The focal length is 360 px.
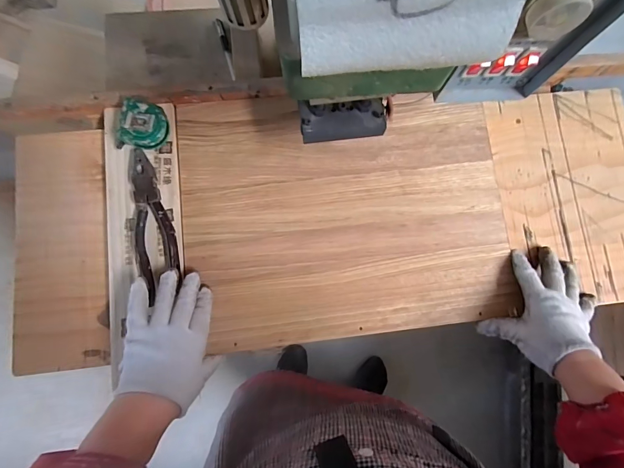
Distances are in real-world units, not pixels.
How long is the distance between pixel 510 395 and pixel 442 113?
1064mm

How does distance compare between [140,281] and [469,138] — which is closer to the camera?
[140,281]

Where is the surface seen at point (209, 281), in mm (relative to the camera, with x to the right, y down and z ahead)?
(-131, 60, 456)

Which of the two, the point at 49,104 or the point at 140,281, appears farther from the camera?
the point at 49,104

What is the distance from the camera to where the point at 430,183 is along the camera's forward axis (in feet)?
1.61

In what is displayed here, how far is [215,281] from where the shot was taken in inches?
17.98

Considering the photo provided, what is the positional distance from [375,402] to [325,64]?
603mm

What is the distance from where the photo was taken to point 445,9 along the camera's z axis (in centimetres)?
19.2

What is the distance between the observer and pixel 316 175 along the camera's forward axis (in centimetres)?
48.5

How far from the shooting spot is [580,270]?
480 mm

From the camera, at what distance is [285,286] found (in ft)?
1.50

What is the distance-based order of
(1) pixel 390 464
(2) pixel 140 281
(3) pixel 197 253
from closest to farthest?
1. (1) pixel 390 464
2. (2) pixel 140 281
3. (3) pixel 197 253

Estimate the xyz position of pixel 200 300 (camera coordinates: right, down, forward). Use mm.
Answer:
(-134, 81, 431)

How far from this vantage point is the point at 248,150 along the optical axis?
1.612 ft

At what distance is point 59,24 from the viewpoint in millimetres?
1002

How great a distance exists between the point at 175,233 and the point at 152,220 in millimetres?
33

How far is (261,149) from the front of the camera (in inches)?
19.27

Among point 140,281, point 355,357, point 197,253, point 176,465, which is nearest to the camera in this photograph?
point 140,281

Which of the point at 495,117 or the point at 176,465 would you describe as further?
the point at 176,465

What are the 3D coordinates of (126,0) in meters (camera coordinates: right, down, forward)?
(-0.525, -0.659, 1.052)

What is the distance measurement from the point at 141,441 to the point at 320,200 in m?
0.33

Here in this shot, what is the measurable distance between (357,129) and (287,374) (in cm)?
51.1

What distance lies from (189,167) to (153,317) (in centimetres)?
20.3
